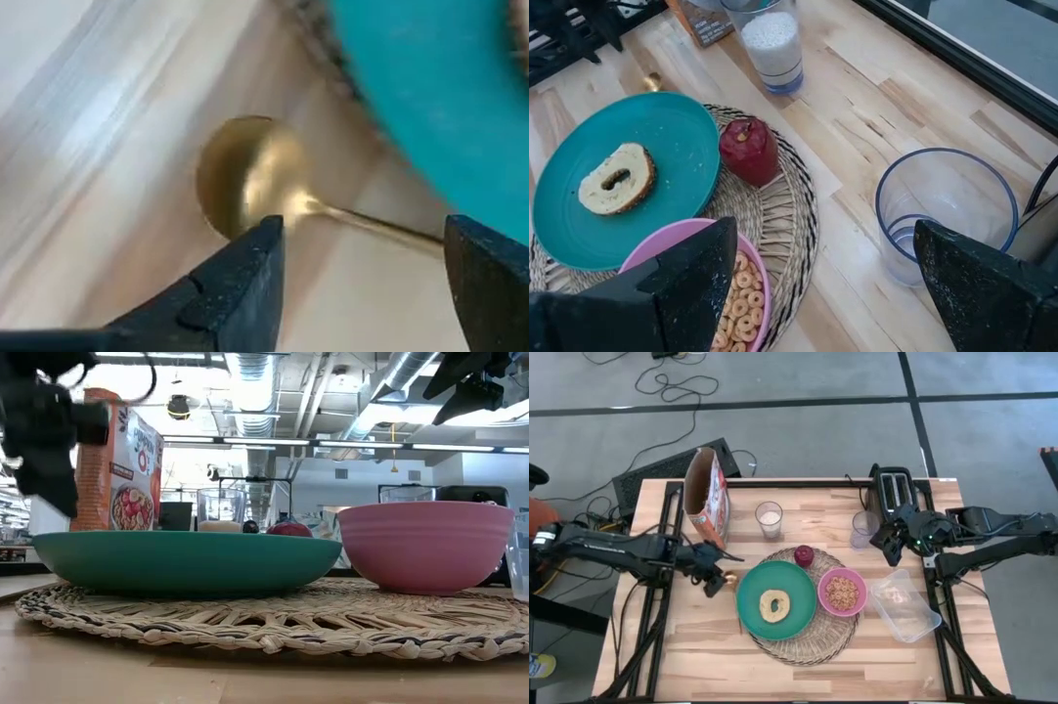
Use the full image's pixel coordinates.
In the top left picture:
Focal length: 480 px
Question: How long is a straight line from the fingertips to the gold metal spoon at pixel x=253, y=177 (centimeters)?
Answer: 6.4 cm

